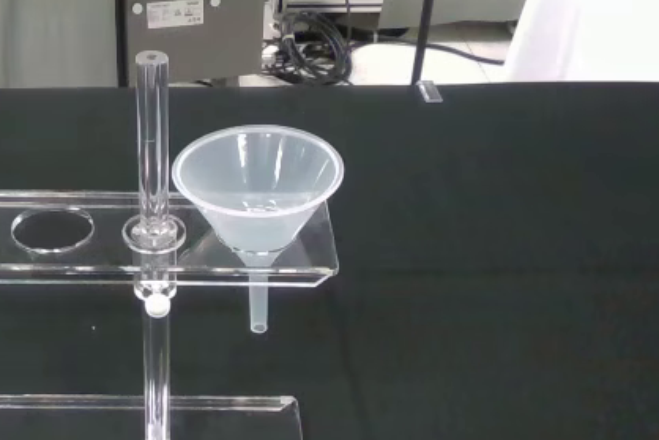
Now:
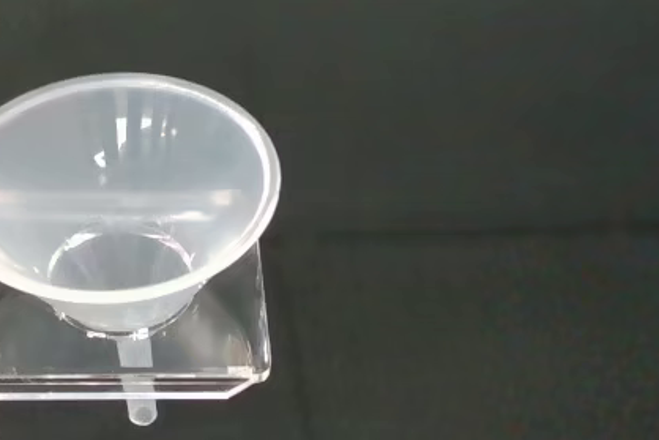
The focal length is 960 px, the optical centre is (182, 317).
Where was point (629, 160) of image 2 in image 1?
[581, 229]
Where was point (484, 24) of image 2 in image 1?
[477, 142]
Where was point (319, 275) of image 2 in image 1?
[359, 296]
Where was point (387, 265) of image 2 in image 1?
[407, 291]
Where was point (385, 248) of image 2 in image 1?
[405, 281]
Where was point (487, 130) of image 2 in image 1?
[479, 209]
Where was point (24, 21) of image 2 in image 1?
hidden
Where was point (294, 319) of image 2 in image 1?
[342, 322]
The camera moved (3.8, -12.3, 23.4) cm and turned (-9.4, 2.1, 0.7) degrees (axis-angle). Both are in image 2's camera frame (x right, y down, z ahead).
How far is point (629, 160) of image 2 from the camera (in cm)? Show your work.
In image 1: (581, 229)
Lens distortion: small
With the camera's turn undone = (581, 229) rotated by (9.4, -2.1, -0.7) degrees = (549, 64)
Parallax in y = 64 - 160 = -96 px
Pixels from centre = 64 - 317 = -253 px
Depth = (focal length * move down - pixels from centre * move ahead) / parallax = (960 * (-12.3) - (-253) * 23.4) / (-96) = (-11808 - (-5920.2)) / (-96) = -5887.8 / (-96) = 61.3 cm
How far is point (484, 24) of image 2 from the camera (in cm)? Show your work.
In image 1: (477, 142)
Lens distortion: small
With the camera's turn undone = (477, 142) rotated by (9.4, -2.1, -0.7) degrees = (448, -28)
Parallax in y = -28 - 24 = -52 px
Pixels from centre = -28 - 317 = -345 px
Depth = (focal length * move down - pixels from centre * move ahead) / parallax = (960 * (-12.3) - (-345) * 23.4) / (-52) = (-11808 - (-8073)) / (-52) = -3735 / (-52) = 71.8 cm
